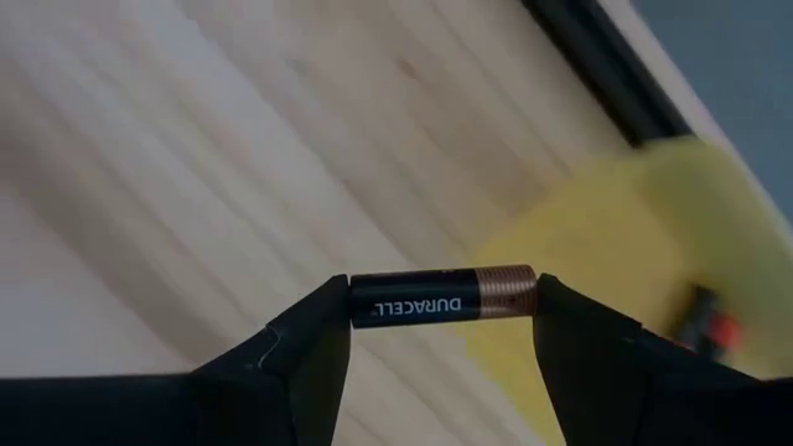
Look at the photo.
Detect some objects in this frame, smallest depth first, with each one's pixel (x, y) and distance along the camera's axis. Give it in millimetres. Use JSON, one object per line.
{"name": "yellow container", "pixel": [632, 236], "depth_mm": 226}
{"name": "black red object", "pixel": [705, 330], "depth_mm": 228}

